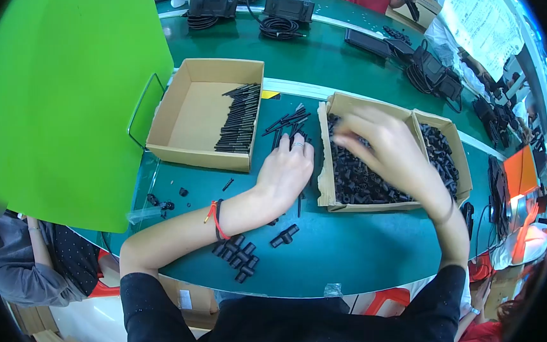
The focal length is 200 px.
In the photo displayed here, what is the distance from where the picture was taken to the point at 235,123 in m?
0.360

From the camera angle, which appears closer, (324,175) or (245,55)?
(324,175)

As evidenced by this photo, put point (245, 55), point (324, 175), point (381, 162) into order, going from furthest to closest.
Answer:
1. point (245, 55)
2. point (324, 175)
3. point (381, 162)

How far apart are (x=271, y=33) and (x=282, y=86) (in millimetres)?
230

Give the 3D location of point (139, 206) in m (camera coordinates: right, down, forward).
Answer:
(-0.244, 0.068, 0.293)

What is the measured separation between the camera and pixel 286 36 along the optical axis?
476mm

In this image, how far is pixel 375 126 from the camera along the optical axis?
18.7 centimetres

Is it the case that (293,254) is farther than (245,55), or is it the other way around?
(245,55)

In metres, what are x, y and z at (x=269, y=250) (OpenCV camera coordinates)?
(-0.006, 0.129, 0.298)

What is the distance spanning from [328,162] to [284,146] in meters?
0.074

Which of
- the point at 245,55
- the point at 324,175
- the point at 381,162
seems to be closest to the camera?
the point at 381,162

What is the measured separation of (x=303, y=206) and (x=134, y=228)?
0.312 metres

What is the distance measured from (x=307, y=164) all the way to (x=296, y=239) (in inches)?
5.07

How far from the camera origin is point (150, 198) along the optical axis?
29.2cm

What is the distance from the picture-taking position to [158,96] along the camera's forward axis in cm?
34.5

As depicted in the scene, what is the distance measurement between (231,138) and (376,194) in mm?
286

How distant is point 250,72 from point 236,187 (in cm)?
25.6

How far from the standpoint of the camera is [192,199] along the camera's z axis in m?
0.312

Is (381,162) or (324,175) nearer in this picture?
(381,162)

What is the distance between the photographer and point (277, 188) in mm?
254

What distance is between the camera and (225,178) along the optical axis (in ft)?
1.083

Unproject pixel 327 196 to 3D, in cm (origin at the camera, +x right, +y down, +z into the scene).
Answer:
(8.0, 3.8, 28.1)

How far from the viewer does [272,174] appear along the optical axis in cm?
26.2
